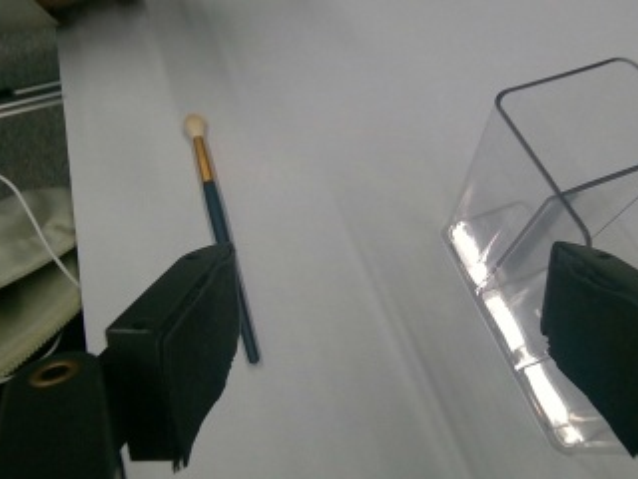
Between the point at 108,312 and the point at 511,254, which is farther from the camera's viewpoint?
the point at 108,312

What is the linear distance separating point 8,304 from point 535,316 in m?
0.301

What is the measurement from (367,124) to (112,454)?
0.253m

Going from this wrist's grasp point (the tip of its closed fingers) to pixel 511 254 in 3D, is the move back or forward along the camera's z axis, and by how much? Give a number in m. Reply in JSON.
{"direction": "forward", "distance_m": 0.063}

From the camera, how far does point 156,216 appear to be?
256mm

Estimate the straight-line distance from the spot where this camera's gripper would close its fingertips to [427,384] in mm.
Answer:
117

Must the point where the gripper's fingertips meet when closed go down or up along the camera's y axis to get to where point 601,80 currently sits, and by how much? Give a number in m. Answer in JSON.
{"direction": "up", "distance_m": 0.070}

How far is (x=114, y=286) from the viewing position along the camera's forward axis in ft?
0.780

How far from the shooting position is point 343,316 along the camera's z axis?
22.3cm

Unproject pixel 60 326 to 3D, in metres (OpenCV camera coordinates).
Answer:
(-0.152, 0.051, 0.266)

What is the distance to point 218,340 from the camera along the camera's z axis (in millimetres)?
85

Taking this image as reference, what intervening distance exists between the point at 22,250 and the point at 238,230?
15.4 cm

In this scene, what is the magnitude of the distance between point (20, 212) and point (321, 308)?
0.801 feet

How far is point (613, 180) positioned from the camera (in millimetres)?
141

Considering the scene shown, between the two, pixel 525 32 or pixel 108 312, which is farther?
pixel 525 32

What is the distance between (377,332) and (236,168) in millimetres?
130

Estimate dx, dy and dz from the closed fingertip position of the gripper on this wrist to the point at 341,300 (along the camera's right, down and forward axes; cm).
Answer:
(-0.5, 2.3, 11.5)

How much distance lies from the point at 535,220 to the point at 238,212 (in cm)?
16.2

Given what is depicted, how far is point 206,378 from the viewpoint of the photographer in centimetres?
8.0

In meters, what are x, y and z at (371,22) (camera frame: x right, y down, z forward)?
(0.040, -0.162, 0.321)

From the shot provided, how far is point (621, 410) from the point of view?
7.1 cm

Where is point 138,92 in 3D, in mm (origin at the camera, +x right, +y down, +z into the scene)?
(-121, -99, 300)

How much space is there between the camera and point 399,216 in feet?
0.808

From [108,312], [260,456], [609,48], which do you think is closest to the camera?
[260,456]

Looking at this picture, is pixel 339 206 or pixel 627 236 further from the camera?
pixel 339 206

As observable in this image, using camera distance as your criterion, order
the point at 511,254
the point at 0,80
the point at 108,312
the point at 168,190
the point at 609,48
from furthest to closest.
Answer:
the point at 0,80 > the point at 609,48 > the point at 168,190 > the point at 108,312 > the point at 511,254

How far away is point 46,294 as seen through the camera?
0.942 feet
